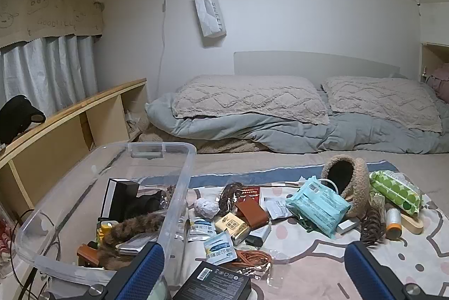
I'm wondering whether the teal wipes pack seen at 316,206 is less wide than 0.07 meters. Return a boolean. false
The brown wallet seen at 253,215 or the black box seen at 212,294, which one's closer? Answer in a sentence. In the depth comparison of the black box seen at 212,294 and the brown wallet seen at 253,215, the closer one is the black box.
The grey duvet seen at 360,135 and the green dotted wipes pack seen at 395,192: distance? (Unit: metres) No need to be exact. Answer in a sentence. A straight line from the grey duvet seen at 360,135 to the green dotted wipes pack seen at 395,192 would be 0.44 meters long.
